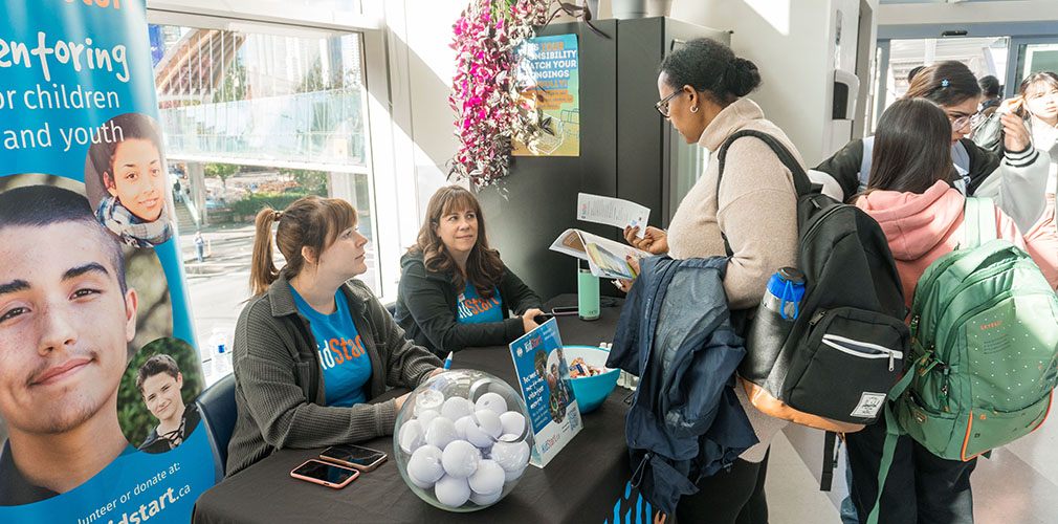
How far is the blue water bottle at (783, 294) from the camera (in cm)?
132.9
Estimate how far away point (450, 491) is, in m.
1.211
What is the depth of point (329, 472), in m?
1.394
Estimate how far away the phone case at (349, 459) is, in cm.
145.4
